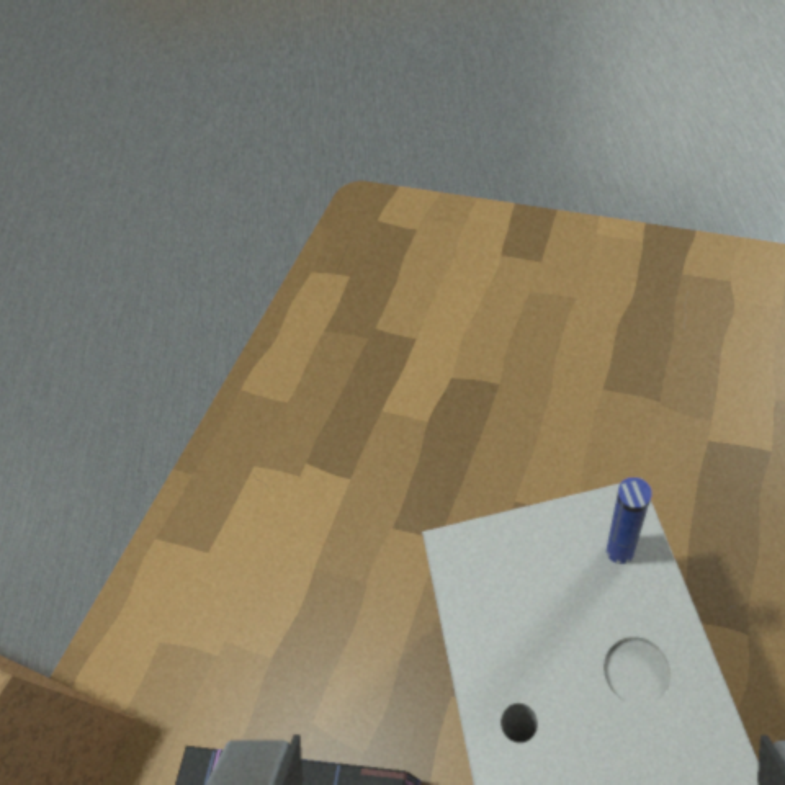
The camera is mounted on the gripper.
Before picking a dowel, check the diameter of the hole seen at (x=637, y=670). 1.7cm.
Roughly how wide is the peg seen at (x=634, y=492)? 0.8cm.
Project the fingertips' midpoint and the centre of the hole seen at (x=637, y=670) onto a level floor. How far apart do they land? 3.8cm.
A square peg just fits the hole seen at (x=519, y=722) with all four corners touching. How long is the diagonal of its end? 0.9cm.
